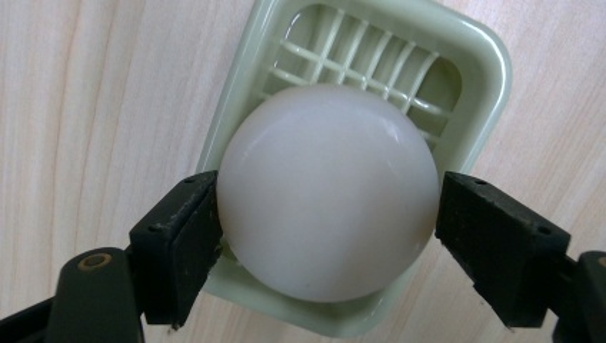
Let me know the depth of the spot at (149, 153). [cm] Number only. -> 13.8
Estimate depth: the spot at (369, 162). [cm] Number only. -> 7.0
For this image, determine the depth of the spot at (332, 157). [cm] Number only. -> 7.0
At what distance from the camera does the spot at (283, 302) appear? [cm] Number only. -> 12.0
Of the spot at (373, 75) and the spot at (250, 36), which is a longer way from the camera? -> spot at (373, 75)
